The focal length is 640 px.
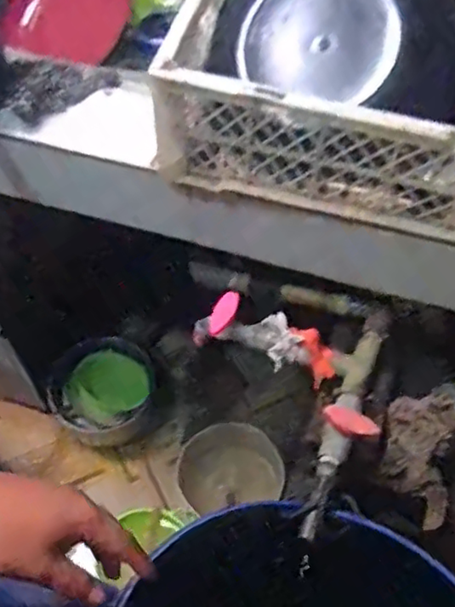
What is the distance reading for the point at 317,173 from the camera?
67.1 cm

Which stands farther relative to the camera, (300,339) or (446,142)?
(300,339)

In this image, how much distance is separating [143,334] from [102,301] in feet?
0.46

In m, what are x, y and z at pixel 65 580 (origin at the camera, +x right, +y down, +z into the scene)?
(-0.113, 0.193, 0.423)

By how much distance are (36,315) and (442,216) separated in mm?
1145

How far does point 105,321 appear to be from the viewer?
1626 mm

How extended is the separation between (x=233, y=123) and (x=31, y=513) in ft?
1.35

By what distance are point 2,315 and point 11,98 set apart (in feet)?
2.83

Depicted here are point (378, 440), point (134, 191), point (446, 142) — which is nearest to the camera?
point (446, 142)

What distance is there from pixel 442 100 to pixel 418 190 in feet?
0.73

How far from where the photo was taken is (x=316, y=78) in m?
0.67

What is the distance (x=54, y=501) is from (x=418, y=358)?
3.462 feet

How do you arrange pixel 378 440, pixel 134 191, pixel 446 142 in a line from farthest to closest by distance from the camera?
pixel 134 191 → pixel 378 440 → pixel 446 142

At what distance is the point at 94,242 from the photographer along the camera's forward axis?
151.2cm

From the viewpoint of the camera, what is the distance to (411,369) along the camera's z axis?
1349mm

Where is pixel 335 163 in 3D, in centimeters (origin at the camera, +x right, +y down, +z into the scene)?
(10.4, -13.2, 65.2)

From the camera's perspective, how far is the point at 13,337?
157.2cm

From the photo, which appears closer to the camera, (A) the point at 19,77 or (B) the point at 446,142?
(B) the point at 446,142

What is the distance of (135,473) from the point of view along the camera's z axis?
1.49 metres

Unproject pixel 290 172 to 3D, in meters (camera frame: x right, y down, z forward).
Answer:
(0.063, -0.129, 0.681)

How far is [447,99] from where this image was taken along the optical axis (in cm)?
80.9

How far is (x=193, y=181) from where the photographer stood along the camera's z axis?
716mm
